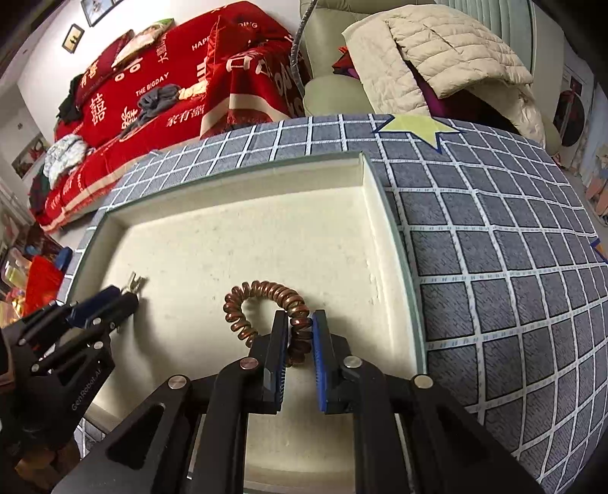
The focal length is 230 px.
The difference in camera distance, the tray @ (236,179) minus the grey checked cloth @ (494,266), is 5.8 centimetres.
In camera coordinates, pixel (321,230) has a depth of 16.9 centimetres.
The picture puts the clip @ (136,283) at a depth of 17.2 centimetres.
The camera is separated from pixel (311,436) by 9.8 centimetres.
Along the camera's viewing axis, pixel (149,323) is 15.2 centimetres out.
